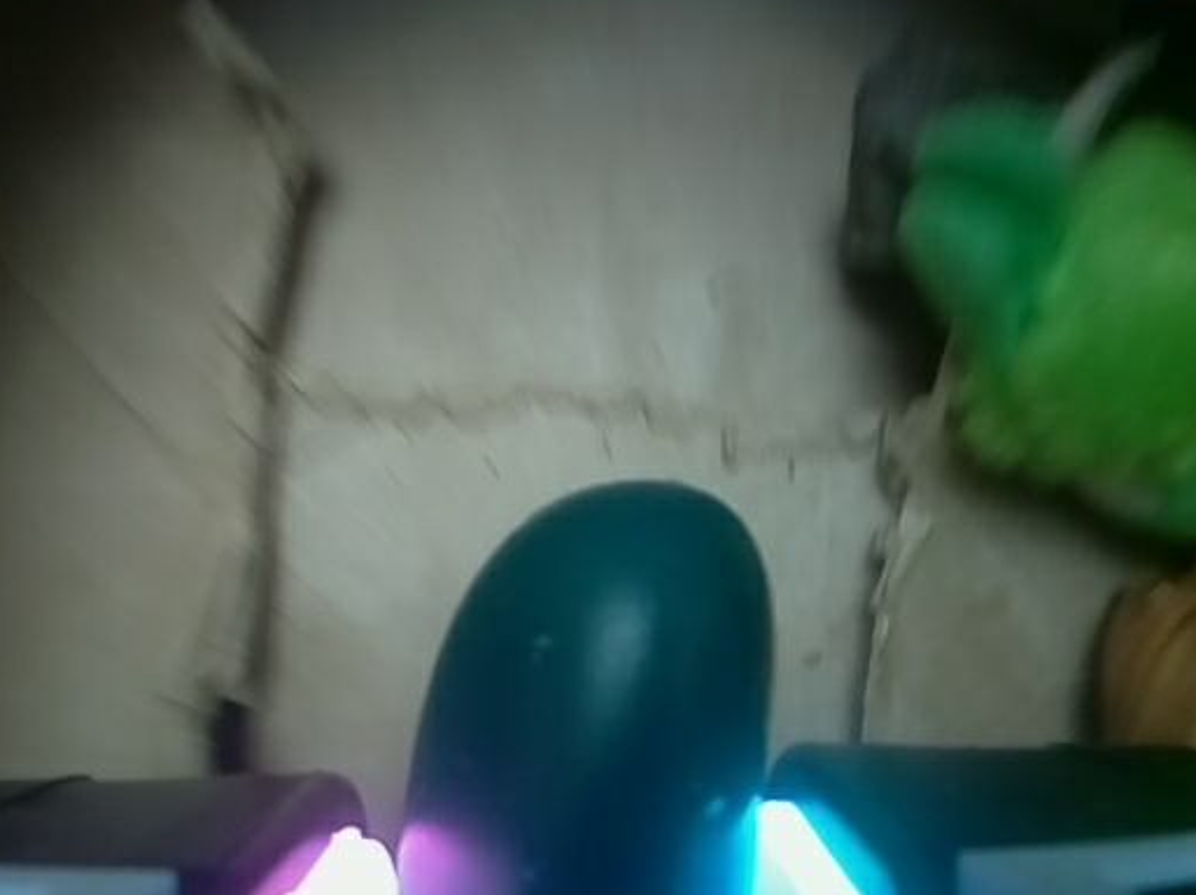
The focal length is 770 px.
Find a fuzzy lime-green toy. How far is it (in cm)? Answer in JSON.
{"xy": [1117, 285], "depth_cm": 8.7}
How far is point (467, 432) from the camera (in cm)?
13.1
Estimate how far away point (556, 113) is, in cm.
13.2
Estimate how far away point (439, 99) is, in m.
0.132
